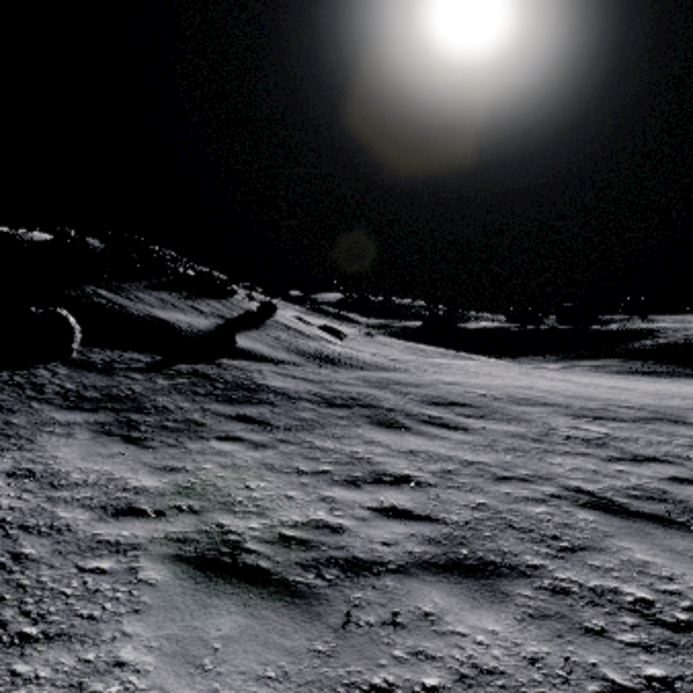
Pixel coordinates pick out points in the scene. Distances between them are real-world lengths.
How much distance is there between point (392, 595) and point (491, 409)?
330 inches

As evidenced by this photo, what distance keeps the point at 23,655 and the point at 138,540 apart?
1.56 meters

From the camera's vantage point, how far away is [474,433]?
10196mm

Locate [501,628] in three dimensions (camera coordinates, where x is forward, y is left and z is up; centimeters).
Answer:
(420, -96, -176)

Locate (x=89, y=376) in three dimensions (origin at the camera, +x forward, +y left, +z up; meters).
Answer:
(11.14, 4.43, -0.53)

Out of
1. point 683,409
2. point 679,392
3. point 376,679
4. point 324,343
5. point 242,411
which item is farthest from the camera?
point 324,343

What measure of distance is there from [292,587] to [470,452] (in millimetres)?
4797

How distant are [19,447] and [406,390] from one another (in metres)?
8.36

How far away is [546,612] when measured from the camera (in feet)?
14.7

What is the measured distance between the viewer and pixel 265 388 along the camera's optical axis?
11.8 m

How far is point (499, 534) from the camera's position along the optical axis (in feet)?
19.1

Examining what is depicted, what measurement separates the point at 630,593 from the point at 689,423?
8412 mm

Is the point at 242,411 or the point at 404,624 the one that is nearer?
the point at 404,624

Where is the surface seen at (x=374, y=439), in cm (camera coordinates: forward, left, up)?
(920, -37, -130)

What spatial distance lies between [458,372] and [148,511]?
46.7 ft

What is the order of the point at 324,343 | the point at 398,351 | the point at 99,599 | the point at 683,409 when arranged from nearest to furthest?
the point at 99,599 < the point at 683,409 < the point at 324,343 < the point at 398,351

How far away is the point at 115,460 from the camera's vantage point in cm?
718

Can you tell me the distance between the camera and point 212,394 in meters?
10.9

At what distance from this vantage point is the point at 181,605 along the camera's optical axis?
4128 mm

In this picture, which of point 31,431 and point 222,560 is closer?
point 222,560

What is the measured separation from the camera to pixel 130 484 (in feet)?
20.9

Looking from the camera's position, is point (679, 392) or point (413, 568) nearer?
point (413, 568)

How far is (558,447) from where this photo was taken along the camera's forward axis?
9556 millimetres
